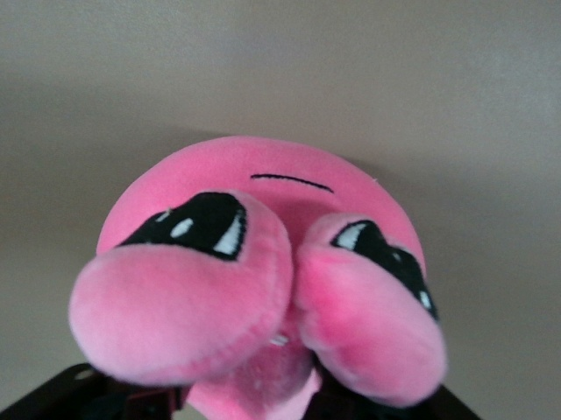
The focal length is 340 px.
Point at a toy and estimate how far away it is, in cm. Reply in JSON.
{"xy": [256, 257], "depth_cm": 11.2}
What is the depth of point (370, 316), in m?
0.101
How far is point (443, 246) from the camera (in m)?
0.254
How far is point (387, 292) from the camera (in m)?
0.105
